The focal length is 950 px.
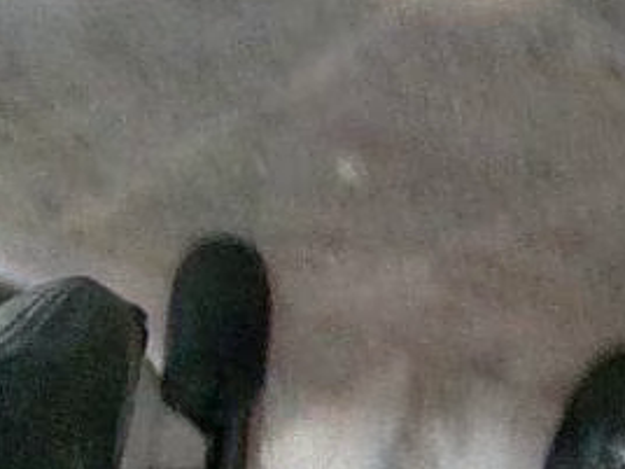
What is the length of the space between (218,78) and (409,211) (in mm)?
154

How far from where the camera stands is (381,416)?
2.033 feet

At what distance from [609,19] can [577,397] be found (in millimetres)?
235

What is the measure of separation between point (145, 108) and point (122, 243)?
9.5 cm

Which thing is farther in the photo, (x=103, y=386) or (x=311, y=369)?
(x=311, y=369)

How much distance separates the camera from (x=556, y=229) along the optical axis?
585mm

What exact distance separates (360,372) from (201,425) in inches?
4.31

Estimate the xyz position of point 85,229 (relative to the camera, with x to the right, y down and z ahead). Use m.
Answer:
(-0.158, -0.002, 0.669)

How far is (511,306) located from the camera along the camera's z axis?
1.967ft

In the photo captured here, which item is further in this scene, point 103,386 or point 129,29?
point 129,29

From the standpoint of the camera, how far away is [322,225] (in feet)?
2.051

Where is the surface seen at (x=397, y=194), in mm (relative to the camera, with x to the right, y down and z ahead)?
(55, -24, 610)

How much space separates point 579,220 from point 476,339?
100 millimetres

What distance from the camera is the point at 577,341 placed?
587 millimetres

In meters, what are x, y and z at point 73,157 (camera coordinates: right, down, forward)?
(-0.165, -0.052, 0.668)

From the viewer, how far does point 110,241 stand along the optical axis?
0.666 m

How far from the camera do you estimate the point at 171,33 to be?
0.641 m

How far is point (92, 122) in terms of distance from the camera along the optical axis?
0.659m

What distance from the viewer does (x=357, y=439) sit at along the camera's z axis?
620 mm

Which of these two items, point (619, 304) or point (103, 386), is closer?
point (103, 386)

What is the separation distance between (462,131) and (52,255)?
30.2 centimetres
